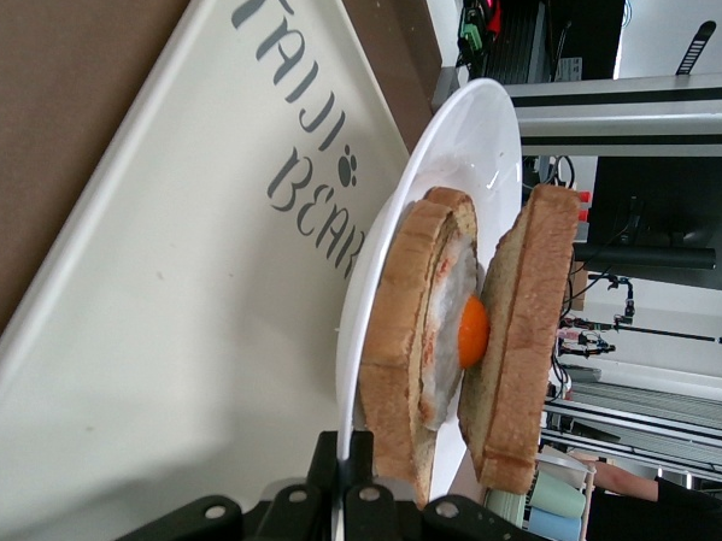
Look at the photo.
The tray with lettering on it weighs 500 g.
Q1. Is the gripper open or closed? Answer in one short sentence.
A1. The gripper is closed on the rim of the dish.

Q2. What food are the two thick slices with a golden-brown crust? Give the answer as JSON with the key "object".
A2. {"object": "bread"}

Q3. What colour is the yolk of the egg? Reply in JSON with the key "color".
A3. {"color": "orange"}

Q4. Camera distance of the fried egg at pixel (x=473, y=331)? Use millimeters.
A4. 190

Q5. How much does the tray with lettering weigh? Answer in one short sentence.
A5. The tray weighs 500 g.

